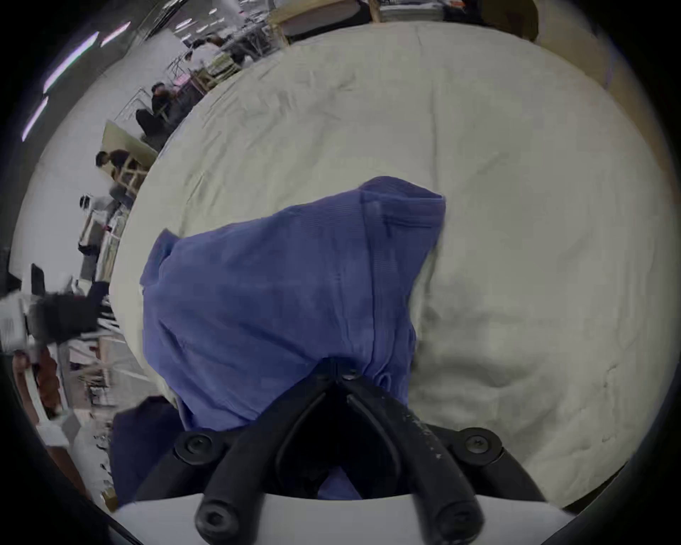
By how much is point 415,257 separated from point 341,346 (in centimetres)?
6.1

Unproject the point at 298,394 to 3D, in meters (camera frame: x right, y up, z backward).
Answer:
(-0.017, -0.048, -0.070)

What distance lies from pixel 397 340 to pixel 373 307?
0.85 inches

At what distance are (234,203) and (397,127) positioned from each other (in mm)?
152

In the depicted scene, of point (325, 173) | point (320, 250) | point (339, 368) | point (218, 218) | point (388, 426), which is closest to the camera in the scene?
point (388, 426)

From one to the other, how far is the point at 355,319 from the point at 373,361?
2.4 cm

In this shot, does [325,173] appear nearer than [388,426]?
No

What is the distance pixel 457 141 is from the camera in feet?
0.340

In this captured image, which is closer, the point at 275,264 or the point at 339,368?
the point at 339,368

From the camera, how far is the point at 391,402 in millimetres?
62

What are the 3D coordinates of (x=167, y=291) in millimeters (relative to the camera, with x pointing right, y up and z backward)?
(-150, -16, -131)

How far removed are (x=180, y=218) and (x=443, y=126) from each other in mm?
307

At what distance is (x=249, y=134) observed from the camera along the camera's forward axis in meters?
0.194

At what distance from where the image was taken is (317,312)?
0.349 ft

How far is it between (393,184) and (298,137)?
0.112 metres

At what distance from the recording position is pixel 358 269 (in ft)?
0.335

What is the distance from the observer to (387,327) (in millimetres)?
98

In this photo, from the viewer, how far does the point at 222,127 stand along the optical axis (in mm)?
244

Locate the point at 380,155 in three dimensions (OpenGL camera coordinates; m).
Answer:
(0.027, 0.079, -0.120)

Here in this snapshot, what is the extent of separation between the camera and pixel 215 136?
24.2cm

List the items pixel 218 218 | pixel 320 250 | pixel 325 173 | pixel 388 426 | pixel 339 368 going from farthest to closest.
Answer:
pixel 218 218 → pixel 325 173 → pixel 320 250 → pixel 339 368 → pixel 388 426

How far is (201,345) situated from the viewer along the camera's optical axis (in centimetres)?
12.1

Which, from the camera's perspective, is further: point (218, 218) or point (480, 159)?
point (218, 218)
